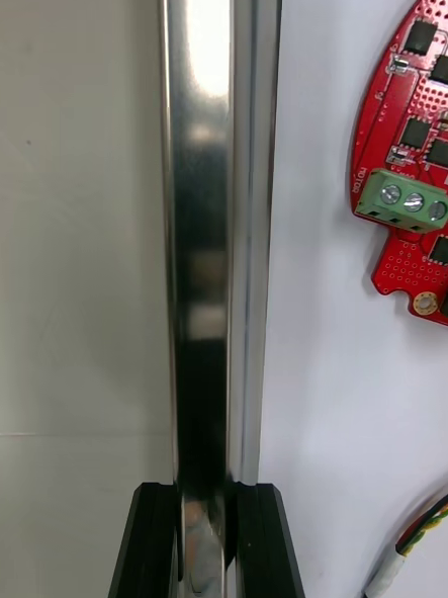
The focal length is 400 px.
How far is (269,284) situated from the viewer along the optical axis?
0.111 meters

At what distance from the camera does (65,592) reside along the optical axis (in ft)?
0.495

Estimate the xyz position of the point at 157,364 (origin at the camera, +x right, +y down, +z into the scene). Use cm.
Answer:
(-2.0, 2.0, 11.9)

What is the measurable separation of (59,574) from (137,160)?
0.153 m

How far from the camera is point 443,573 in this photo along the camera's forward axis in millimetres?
147

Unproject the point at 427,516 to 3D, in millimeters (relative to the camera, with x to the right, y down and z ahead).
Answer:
(71, 76, 139)

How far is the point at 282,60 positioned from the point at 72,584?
0.622ft

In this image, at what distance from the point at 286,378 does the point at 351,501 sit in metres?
0.053

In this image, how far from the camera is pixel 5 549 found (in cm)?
14.3

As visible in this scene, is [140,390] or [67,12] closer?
[67,12]

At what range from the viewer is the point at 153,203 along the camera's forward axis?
0.105 m

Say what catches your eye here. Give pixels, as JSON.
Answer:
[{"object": "board", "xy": [420, 149]}]

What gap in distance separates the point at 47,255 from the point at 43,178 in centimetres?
2.0

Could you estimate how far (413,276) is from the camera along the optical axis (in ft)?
0.356

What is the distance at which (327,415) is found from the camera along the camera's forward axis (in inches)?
4.88

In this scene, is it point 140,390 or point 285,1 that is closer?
point 285,1

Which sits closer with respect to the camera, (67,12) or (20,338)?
(67,12)

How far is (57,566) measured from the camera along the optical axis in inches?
5.75
